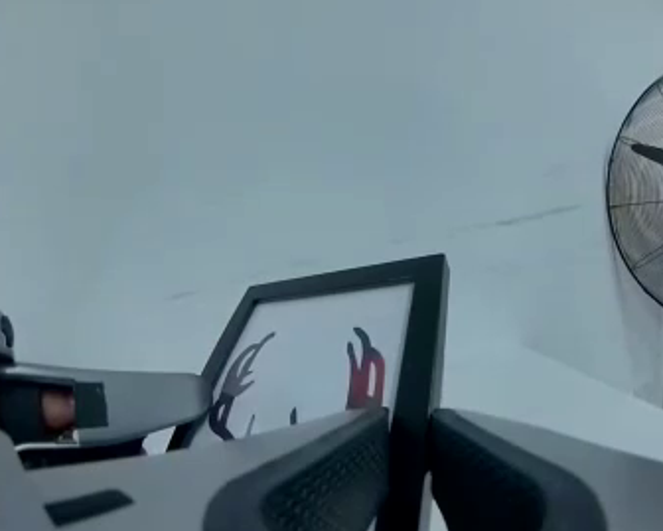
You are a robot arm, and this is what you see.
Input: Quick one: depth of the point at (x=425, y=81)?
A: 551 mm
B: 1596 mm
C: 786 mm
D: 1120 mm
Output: A: 551 mm
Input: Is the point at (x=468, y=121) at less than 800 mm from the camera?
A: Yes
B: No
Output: A: Yes
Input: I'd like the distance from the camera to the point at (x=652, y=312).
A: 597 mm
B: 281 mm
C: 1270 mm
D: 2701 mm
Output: A: 597 mm
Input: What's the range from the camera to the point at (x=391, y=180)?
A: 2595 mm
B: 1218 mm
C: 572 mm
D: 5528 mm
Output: C: 572 mm
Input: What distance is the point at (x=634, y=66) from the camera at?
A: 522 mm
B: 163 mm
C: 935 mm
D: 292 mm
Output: A: 522 mm
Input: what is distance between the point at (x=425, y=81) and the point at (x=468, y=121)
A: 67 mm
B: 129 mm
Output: B: 129 mm
